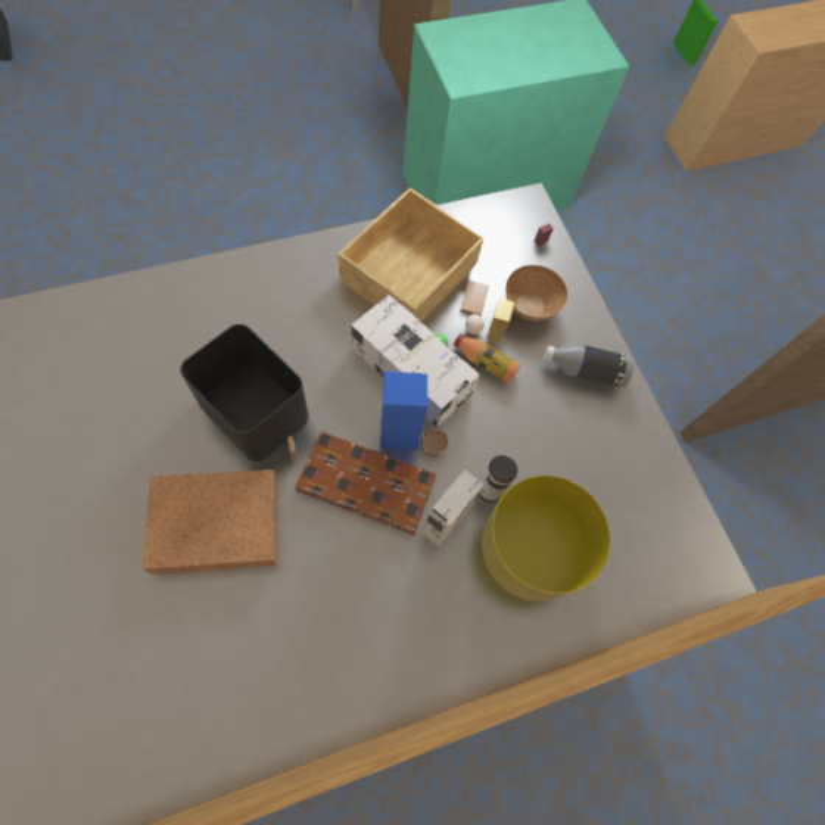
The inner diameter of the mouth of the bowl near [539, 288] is 14 cm.
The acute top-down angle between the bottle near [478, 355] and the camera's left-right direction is 33 degrees.
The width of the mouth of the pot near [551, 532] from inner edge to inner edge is 21 cm.
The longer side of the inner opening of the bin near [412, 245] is 24 cm.
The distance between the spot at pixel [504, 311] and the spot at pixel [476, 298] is 12 cm.
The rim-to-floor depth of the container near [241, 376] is 15 cm.
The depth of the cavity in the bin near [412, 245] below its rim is 9 cm.
